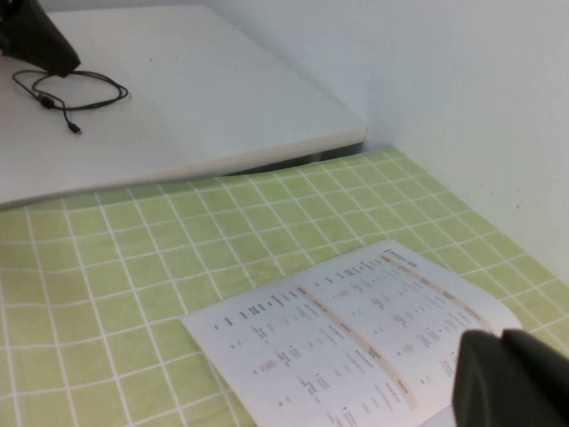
Would the point at (512, 326) be more than 87 cm from the camera in this shot? True or false?
=> false
Quick check: how far is the point at (428, 68) from the point at (512, 326)? Use a full sentence.
=> The 3D distance between the point at (428, 68) and the point at (512, 326) comes to 38.9 cm.
Let me know the depth of the point at (93, 345). Use a full sentence.
=> In camera coordinates, the point at (93, 345) has a depth of 49.3 cm.
